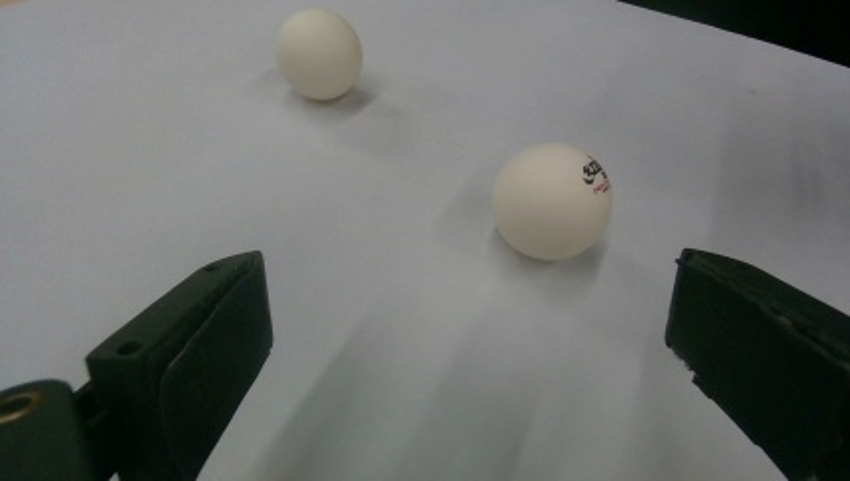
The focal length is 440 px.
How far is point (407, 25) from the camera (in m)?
0.277
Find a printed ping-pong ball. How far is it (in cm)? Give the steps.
Pixel: (554, 185)
Edge pixels: (494, 202), (610, 202)
Apparent span = 610 - 494 = 116 px
Real span ~ 3.6 cm
Distance = focal length * real span / apparent span = 440 * 3.6 / 116 = 13.7 cm
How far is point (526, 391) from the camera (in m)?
0.125
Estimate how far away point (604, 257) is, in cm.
16.2
